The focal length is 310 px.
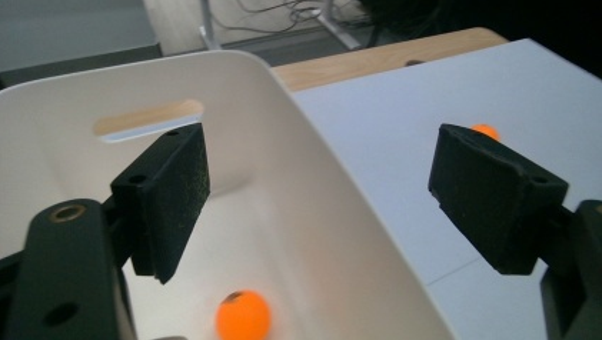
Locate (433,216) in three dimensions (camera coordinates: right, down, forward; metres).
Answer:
(0.140, 0.049, 0.327)

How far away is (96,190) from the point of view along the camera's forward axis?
10.38 inches

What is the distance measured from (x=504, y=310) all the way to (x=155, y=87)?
0.34 meters

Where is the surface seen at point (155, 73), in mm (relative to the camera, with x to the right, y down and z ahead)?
(-107, -71, 226)

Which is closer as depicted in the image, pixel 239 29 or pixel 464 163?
pixel 464 163

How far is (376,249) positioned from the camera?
0.15m

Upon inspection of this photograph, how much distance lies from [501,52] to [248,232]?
1.876 feet

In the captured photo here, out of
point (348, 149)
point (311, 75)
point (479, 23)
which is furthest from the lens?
point (479, 23)

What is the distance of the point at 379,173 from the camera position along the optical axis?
359 mm

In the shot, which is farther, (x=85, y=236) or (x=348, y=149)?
(x=348, y=149)

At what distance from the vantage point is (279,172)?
26.3 centimetres

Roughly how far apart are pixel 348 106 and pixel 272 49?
5.101 ft

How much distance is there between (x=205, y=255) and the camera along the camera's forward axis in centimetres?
27.8

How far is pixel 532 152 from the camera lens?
40.2cm

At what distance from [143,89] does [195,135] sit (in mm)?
165

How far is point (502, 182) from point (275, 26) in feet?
7.13

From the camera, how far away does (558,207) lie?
73 mm

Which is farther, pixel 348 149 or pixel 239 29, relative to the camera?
pixel 239 29

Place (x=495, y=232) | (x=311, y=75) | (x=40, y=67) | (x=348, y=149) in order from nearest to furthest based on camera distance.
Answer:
(x=495, y=232) → (x=348, y=149) → (x=311, y=75) → (x=40, y=67)

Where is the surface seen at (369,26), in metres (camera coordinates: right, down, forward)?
(0.466, -0.976, 2.101)

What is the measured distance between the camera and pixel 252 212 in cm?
31.3

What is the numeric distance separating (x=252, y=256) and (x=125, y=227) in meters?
0.22

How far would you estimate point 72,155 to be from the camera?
23.4cm
